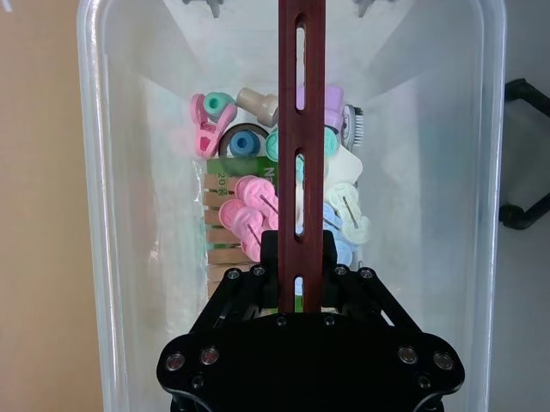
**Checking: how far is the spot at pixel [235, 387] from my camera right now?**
10.1 centimetres.

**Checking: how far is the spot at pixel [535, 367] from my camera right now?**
107.2 centimetres.

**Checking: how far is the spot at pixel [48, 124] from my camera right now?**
37.9 centimetres.

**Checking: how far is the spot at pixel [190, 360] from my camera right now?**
10.9 centimetres.

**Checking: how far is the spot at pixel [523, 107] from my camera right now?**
92.0 centimetres.

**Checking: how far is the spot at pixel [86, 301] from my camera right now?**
40.5 centimetres.

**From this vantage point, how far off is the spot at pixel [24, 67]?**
36.9 centimetres.

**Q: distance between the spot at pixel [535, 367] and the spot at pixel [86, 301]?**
132.1 centimetres.

